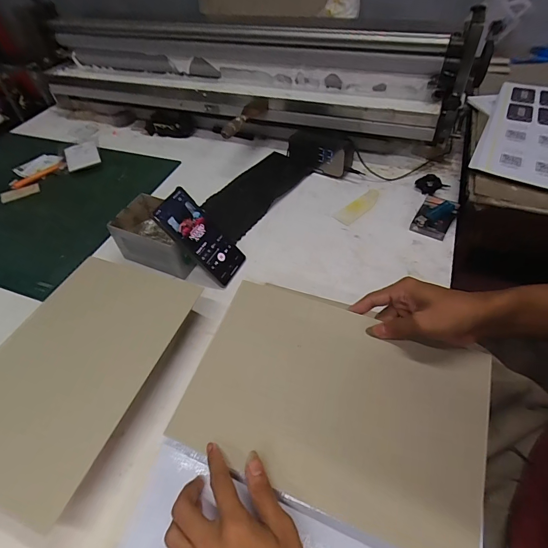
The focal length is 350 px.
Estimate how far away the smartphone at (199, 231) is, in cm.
57.3
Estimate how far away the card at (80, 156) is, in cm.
89.6
